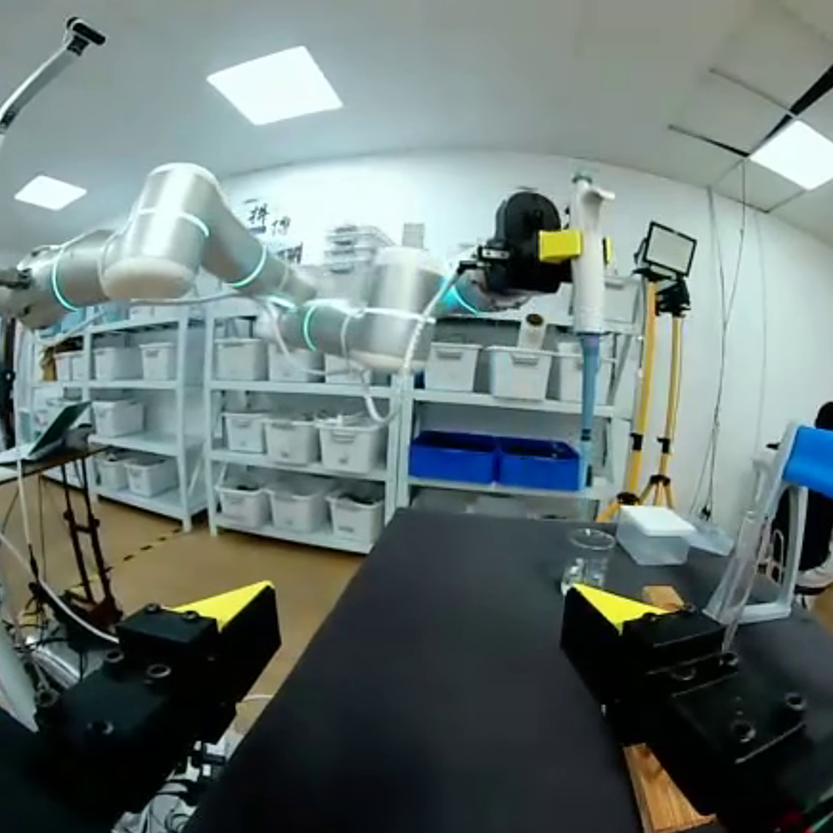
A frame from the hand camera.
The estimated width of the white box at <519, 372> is 0.28 m.
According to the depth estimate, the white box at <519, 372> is 1.79 m from the camera.
